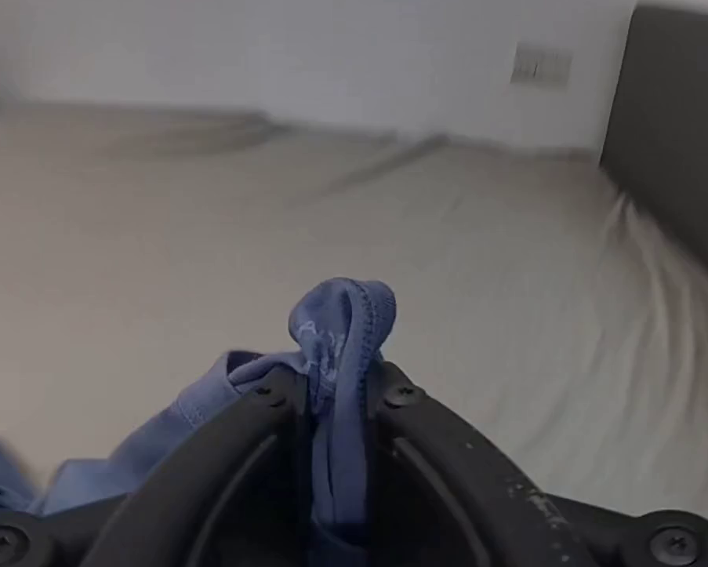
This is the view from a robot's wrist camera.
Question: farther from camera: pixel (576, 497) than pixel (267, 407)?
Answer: yes

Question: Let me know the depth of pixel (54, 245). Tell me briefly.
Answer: 0.663 m, roughly.

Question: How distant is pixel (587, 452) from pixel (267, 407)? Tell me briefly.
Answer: 0.510 m

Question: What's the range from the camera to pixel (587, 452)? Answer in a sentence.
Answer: It's about 0.470 m away.

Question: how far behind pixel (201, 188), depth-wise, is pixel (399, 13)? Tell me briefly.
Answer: 0.163 m more distance.

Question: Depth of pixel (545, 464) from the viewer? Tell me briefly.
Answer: Approximately 0.461 m.

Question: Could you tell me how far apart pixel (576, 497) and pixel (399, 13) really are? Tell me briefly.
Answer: ~1.154 m

